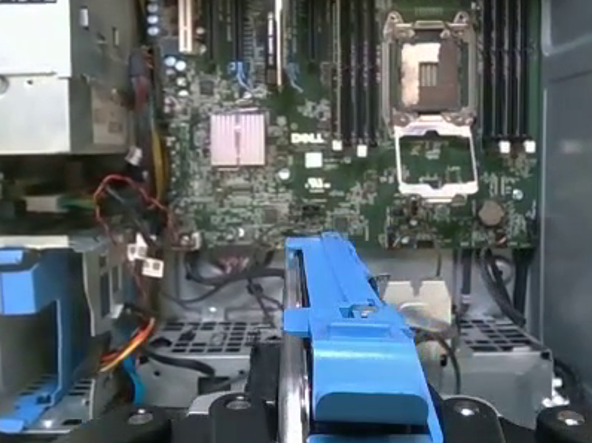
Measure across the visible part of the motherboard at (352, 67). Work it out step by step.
Physical size ≈ 31.2 cm
Endpoints: (158, 72), (537, 63)
Size in the image = √((537 − 158)² + (72 − 63)²) = 379 px
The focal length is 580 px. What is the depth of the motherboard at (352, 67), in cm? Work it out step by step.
Distance = focal length × physical size / size in the image = 580 × 31.2 / 379 = 47.7 cm
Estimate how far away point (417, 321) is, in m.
0.41
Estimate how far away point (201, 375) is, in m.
0.41
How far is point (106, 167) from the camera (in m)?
0.45
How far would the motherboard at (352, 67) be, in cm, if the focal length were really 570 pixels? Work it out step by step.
Distance = focal length × physical size / size in the image = 570 × 31.2 / 379 = 46.9 cm
